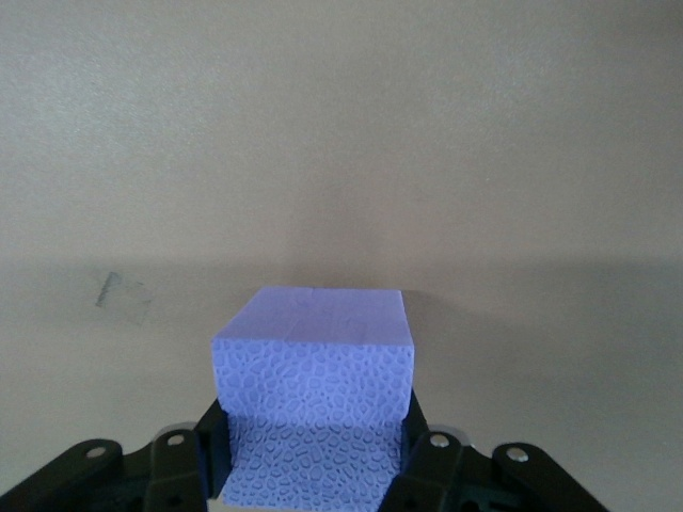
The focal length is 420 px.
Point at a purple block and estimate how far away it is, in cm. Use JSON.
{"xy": [314, 362], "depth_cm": 11.7}
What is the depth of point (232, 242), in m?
0.191
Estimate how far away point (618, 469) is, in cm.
20.0
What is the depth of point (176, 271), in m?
0.195
